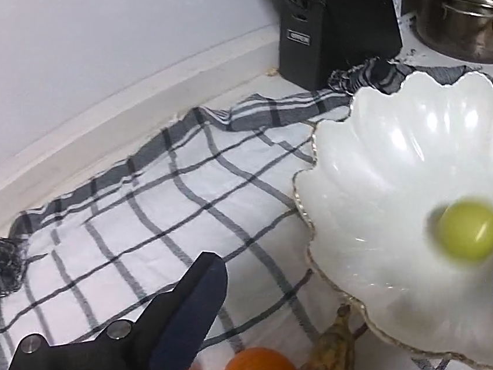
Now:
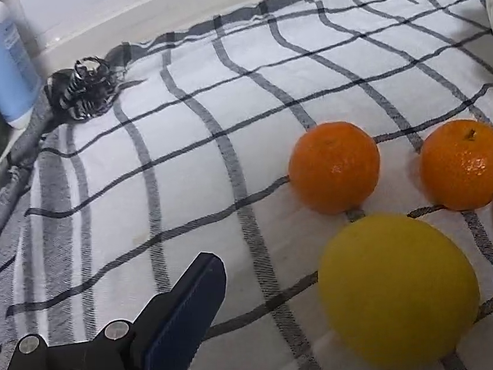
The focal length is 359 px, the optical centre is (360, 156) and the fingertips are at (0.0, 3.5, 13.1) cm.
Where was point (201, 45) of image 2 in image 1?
[78, 223]
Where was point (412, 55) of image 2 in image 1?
[248, 232]
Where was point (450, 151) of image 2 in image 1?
out of view
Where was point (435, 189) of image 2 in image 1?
out of view
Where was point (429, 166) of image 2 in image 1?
out of view
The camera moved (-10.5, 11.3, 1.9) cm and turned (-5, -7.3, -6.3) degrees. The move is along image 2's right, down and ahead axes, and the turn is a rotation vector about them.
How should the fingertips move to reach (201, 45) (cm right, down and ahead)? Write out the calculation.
Match in image 1: (78, 223)
Lens distortion: too large to triangulate
Depth by eye ≈ 29.8 cm
Right of the camera ≈ -14.8 cm
Down from the camera ≈ -10.3 cm
Offset = (right, down, depth) − fingertips = (-14.8, -10.3, 29.8) − (0.0, 3.5, 13.1) = (-14.8, -13.8, 16.7) cm
Would the fingertips close on that exact spot? no
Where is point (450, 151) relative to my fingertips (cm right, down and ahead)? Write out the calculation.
Match in image 1: out of view, so can't triangulate
Depth by eye ≈ 16.7 cm
Right of the camera = (x − centre x) × depth ÷ focal length = (450 − 360) × 16.7 ÷ 359 = 4.2 cm
Down from the camera = (y − centre y) × depth ÷ focal length = (151 − 156) × 16.7 ÷ 359 = -0.2 cm
Offset = (right, down, depth) − fingertips = (4.2, -0.2, 16.7) − (0.0, 3.5, 13.1) = (4.2, -3.7, 3.6) cm
Would the fingertips close on that exact spot? no
